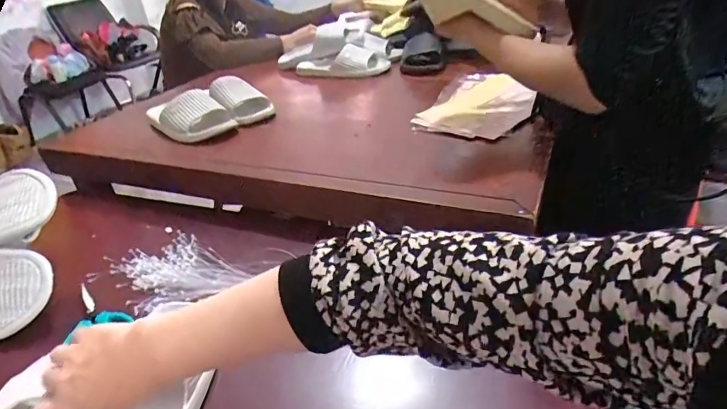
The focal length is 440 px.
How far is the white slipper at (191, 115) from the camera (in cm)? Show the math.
Edges: (146, 112), (237, 125)
True size parallel to the image plane ≈ 19.4 cm
Size in the image = sqrt((237 - 146)^2 + (125 - 112)^2) = 92 px
Distance = focal length * true size / size in the image = 440 * 19.4 / 92 = 92.8 cm
